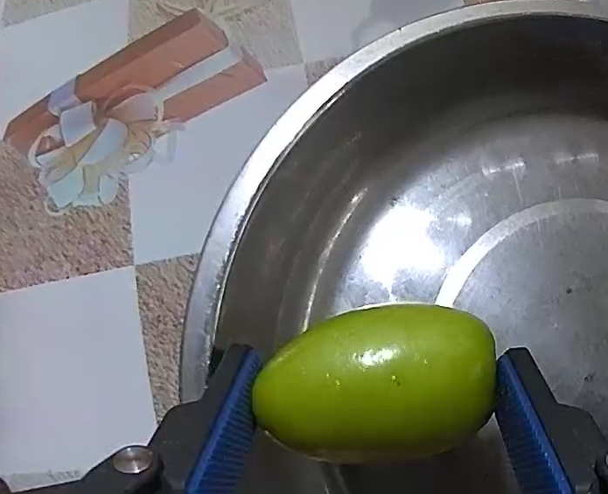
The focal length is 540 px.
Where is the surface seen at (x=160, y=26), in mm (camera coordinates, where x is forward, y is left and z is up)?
(197, 60, 87)

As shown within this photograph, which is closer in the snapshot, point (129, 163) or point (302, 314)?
point (302, 314)

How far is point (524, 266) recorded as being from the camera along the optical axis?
15.8 centimetres

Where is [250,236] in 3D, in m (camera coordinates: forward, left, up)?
(0.136, 0.014, 0.003)

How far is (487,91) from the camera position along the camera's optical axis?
16.5 cm

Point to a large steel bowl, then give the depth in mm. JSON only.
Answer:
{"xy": [539, 38], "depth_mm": 155}

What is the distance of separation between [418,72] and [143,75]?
0.339 feet

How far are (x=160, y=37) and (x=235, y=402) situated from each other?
0.152m

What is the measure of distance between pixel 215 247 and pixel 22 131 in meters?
0.113

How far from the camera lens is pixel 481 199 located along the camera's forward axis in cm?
16.6

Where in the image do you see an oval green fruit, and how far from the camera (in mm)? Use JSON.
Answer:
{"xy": [374, 383], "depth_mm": 107}

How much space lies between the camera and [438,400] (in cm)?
10.7

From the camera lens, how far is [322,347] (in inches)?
4.42

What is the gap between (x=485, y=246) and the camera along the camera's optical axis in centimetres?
16.1

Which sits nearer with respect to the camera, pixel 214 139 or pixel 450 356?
pixel 450 356

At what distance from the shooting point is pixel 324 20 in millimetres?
191

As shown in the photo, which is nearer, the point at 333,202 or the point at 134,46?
the point at 333,202

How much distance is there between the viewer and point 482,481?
13.9 cm
